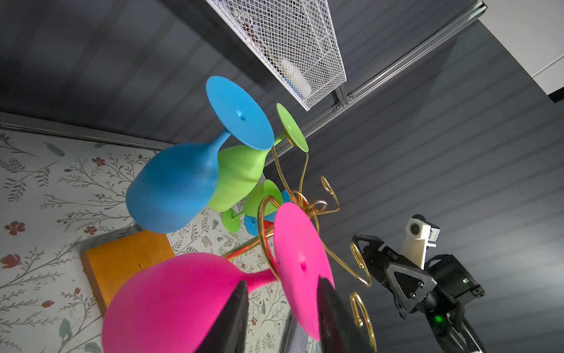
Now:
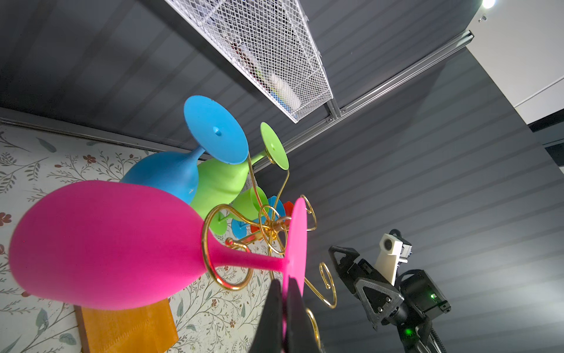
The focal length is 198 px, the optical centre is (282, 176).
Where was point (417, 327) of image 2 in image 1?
[448, 314]
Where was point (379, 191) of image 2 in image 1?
[392, 177]
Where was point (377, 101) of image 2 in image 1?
[385, 84]
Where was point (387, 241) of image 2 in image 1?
[413, 225]
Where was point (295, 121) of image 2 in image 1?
[307, 108]
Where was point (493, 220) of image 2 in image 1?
[515, 199]
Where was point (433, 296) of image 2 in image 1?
[465, 281]
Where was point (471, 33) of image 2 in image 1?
[484, 5]
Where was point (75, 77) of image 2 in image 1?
[79, 75]
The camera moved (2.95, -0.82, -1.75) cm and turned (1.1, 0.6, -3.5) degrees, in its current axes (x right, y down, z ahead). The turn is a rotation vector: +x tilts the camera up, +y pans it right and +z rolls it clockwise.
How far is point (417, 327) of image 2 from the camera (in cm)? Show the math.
Same point in image 1: (448, 314)
Lens distortion: small, but non-square pixels can throw off triangulation
Depth ≈ 40.5 cm
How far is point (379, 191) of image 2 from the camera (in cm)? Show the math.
Same point in image 1: (392, 177)
Lens distortion: small
Without the rotation = (392, 177) rotated by (-1.1, -0.6, 3.5) degrees = (389, 187)
Parallax in x = 389 − 379 = 10 px
Pixels from centre = 389 − 282 = 107 px
Depth = (focal length × move right − pixels from centre × move ahead) ÷ parallax = (198 × 2.95 − 107 × (-1.75)) ÷ 10 = (584.1 − (-187.25)) ÷ 10 = 771.35 ÷ 10 = 77.1 cm
